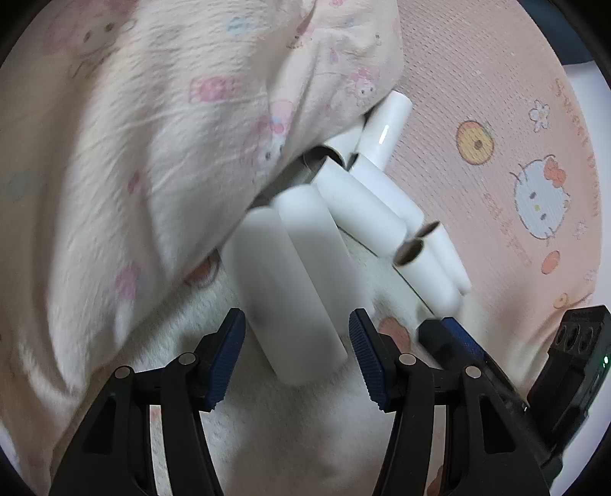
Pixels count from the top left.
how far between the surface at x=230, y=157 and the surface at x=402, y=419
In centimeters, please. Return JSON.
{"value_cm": 10.4}

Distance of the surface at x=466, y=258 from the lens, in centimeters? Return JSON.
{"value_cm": 31.6}

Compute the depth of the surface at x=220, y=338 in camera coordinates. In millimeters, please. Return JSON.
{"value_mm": 88}

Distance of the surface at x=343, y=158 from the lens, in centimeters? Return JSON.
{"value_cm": 19.4}

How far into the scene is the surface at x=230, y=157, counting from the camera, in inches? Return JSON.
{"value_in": 3.2}

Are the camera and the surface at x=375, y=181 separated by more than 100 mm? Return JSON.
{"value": true}

